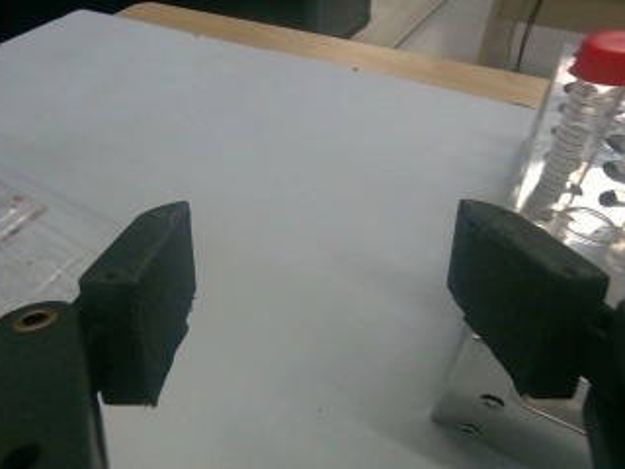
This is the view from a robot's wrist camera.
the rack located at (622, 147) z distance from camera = 20.6 centimeters
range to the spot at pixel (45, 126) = 35.9 centimeters
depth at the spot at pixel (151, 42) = 47.2 centimeters
